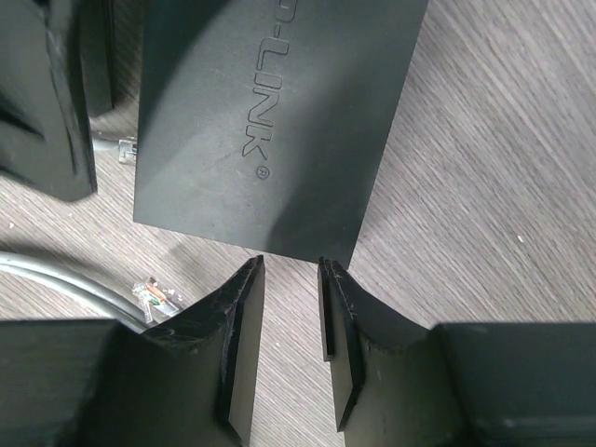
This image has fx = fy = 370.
Is the spot at (129,306) more in the foreground than the spot at (549,62)? Return a boolean. False
depth check: the spot at (33,49) vs the spot at (35,241), which is farther The spot at (35,241).
Is the spot at (470,304) at less than 0.1 meters from the camera? Return a boolean. False
Estimate the distance between the camera and the spot at (247,431). Approximately 0.103 meters.
dist the spot at (129,306) to the spot at (470,304)? Approximately 0.185 meters.
